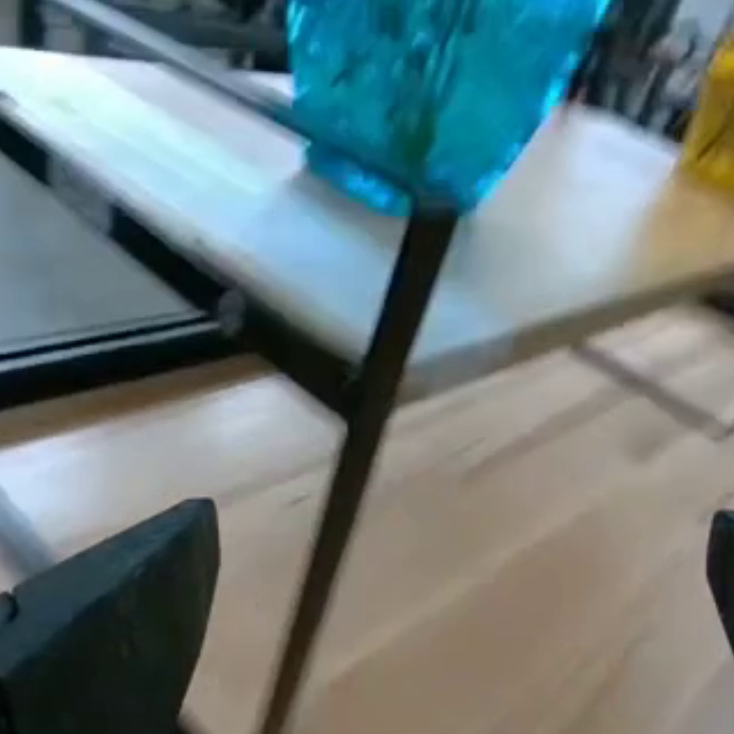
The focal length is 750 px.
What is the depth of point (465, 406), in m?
0.425
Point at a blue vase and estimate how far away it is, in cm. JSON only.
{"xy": [431, 72], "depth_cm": 18.8}
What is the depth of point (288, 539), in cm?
29.8
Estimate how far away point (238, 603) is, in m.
0.265
